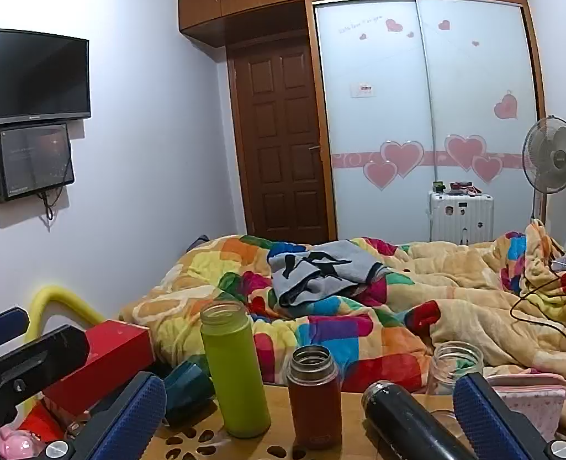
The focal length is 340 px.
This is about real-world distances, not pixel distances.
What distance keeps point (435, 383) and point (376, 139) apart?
206.4 cm

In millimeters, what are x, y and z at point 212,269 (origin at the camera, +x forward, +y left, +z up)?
(1221, 258, -138)

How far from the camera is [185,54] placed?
243.1 cm

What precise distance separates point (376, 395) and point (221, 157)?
2.893 metres

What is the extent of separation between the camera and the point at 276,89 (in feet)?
9.467

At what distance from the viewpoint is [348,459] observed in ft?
1.097

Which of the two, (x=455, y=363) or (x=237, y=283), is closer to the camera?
(x=455, y=363)

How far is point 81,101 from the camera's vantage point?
1.390 metres

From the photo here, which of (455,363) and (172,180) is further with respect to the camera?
(172,180)

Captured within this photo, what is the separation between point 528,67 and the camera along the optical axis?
66.85 inches

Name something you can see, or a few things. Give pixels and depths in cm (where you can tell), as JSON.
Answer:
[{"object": "red box", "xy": [105, 362], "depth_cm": 62.3}, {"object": "black cup", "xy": [428, 450], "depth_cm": 27.0}, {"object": "dark teal cup", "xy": [187, 389], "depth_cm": 43.1}, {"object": "tall green cup", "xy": [235, 369], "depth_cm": 37.2}, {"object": "short brown-red cup", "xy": [313, 396], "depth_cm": 33.8}, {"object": "clear glass jar", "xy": [453, 369]}]

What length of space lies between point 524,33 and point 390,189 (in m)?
1.586

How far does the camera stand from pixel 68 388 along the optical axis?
0.529 meters

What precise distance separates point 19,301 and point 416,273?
5.174ft

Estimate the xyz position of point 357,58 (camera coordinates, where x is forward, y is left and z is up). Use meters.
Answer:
(2.093, -0.479, 1.193)

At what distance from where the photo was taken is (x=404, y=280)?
915 mm

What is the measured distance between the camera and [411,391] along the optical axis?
1.908 feet

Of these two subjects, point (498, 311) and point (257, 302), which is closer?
point (498, 311)
